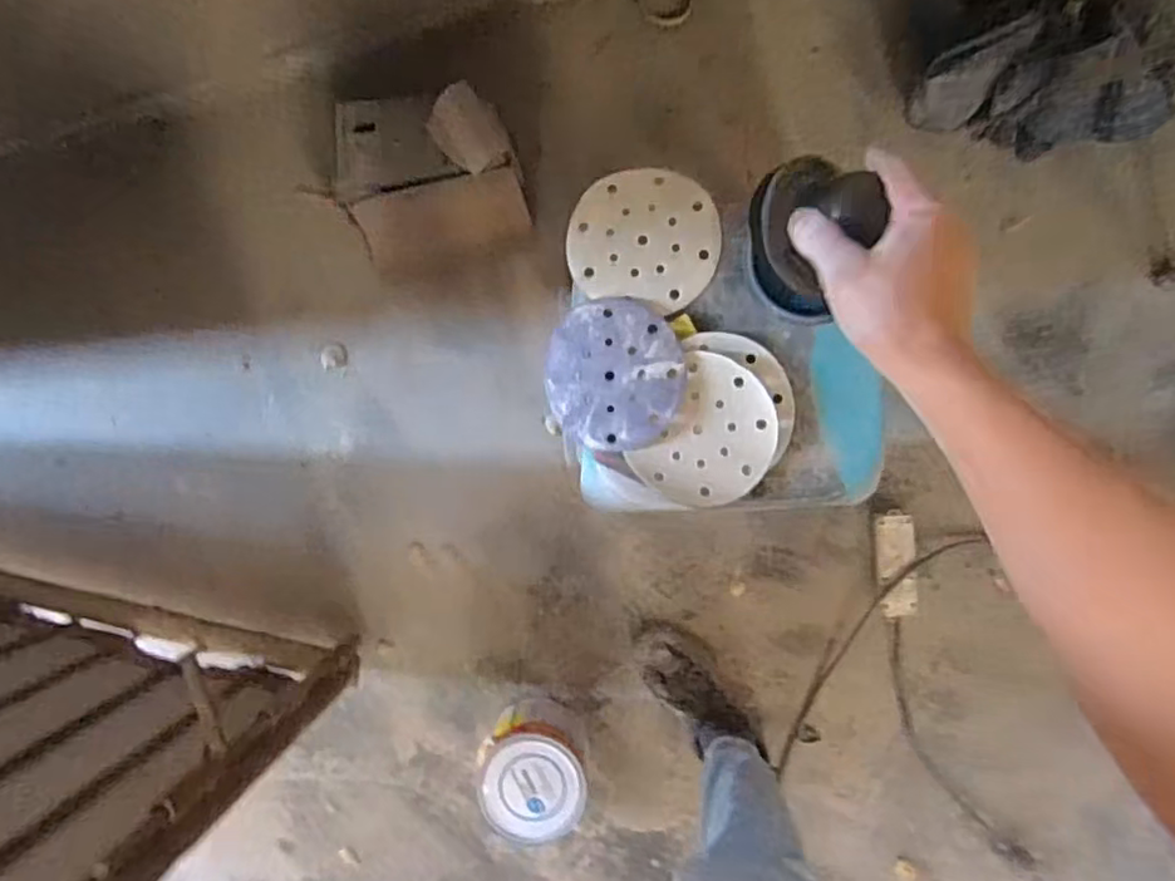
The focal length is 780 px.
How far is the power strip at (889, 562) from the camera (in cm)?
117.7
